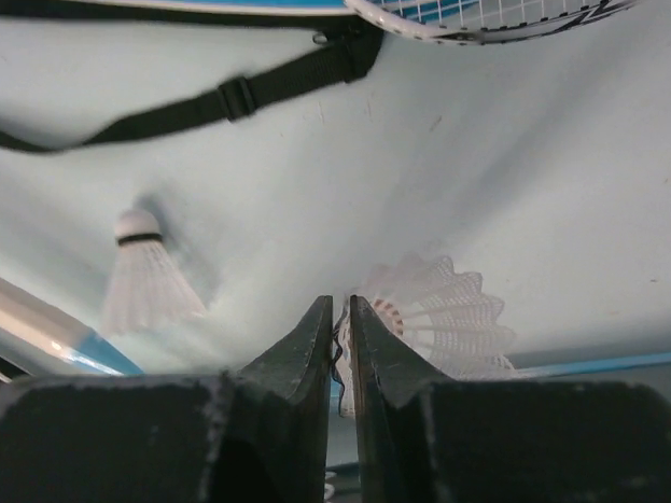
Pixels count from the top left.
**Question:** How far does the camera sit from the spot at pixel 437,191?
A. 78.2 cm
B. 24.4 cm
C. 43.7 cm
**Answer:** B

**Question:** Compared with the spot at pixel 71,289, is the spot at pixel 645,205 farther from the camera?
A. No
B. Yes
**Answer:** A

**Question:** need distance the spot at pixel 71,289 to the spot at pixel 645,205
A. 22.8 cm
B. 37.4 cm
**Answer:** B

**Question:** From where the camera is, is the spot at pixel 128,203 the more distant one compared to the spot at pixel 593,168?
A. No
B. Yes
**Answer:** B

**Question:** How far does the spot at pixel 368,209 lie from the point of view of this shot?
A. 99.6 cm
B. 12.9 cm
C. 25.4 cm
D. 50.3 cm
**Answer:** C

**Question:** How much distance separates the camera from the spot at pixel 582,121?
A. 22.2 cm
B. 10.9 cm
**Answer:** A

